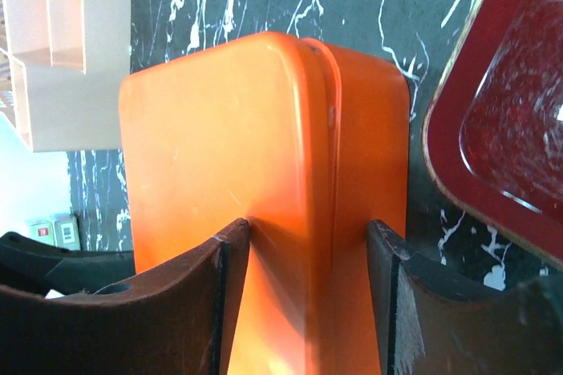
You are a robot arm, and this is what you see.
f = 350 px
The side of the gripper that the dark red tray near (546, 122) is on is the right.
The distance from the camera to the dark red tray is 127 mm.
